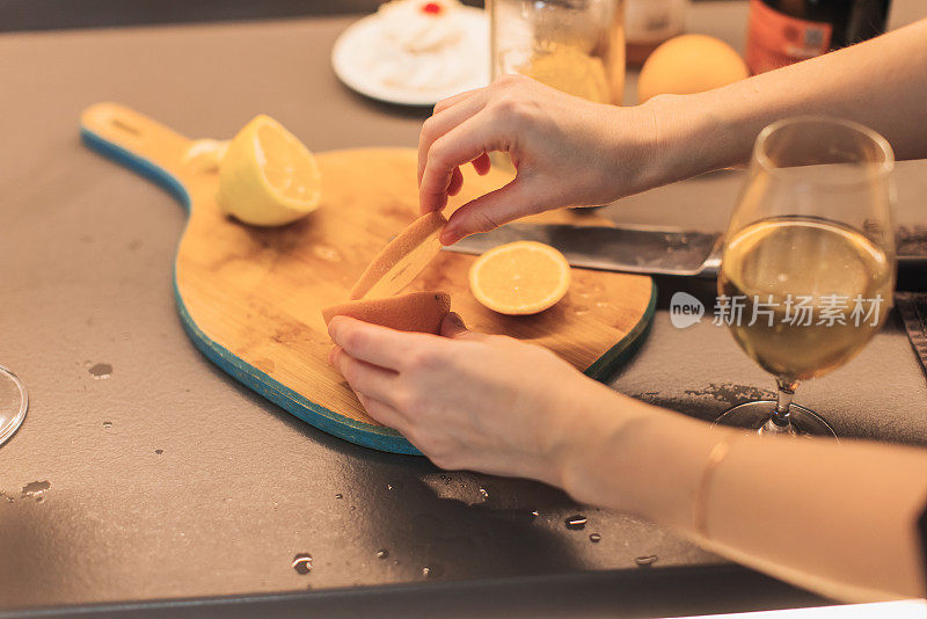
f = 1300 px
**Question:** What's the camera depth reading for the kitchen knife seen at (611,247)?
(A) 212.5 centimetres (B) 87.3 centimetres (C) 136.2 centimetres
**Answer:** B

**Question:** The orange slice seen at (398,311) — real length?
(A) 14.7 centimetres (B) 7.5 centimetres
**Answer:** B

**Question:** I need to know which of the lemon half seen at (268,175) and the white plate is farther from the camera.
(A) the lemon half (B) the white plate
**Answer:** B

**Question:** Looking at the picture, what's the actual width of the wine glass seen at (808,260)?
(A) 22.0 centimetres (B) 8.8 centimetres (C) 13.9 centimetres
**Answer:** B

**Question:** How wide is the orange half seen at (520,277), so I know how far to open the claw?
(A) 2.1 centimetres (B) 6.4 centimetres (C) 1.2 centimetres (D) 3.6 centimetres
**Answer:** B

**Question:** How far does the wine glass seen at (808,260) lie from the point of view of this shot?
(A) 66.3 centimetres (B) 109.9 centimetres
**Answer:** A

